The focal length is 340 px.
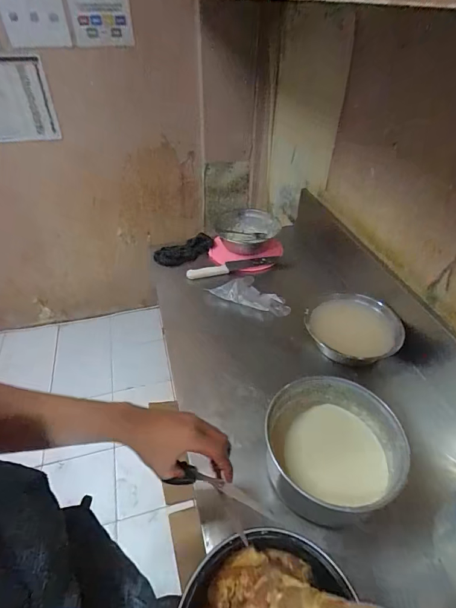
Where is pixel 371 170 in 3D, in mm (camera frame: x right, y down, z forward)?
(376, -351, 903)

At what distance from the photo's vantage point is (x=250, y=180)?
172.2cm

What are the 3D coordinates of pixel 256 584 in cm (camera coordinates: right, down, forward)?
(3.8, 38.2, 46.9)

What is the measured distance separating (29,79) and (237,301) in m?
1.275

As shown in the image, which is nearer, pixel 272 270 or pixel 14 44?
pixel 272 270

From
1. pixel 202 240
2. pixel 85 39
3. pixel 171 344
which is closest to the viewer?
pixel 171 344

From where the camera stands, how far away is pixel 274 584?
0.454m

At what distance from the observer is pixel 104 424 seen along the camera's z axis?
45.2 cm

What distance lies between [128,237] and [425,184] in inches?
58.68

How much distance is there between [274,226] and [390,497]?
92.5 centimetres

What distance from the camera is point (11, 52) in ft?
4.375

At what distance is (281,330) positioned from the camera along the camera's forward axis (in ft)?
3.211

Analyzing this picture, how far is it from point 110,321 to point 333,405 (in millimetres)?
1922

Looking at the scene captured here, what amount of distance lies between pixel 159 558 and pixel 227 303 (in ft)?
3.271

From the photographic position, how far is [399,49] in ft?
1.886

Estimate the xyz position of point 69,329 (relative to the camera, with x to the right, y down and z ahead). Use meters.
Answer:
(-1.058, 0.167, 2.287)

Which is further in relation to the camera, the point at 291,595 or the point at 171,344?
the point at 171,344

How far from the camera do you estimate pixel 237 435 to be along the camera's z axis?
0.709 metres

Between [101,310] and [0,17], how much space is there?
1466mm

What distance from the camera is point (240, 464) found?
0.677 metres

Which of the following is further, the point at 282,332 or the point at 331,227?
the point at 331,227

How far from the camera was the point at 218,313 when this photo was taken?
1.075 m

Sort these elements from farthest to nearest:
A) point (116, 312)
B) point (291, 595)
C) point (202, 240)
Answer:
point (116, 312) > point (202, 240) > point (291, 595)
